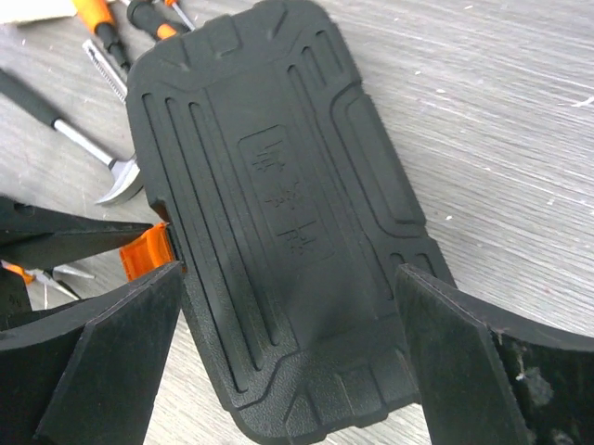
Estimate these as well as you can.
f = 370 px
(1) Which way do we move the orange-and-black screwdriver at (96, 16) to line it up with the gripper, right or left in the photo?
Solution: right
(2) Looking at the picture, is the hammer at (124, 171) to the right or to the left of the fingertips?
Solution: left
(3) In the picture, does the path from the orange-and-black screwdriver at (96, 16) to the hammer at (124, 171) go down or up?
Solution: down
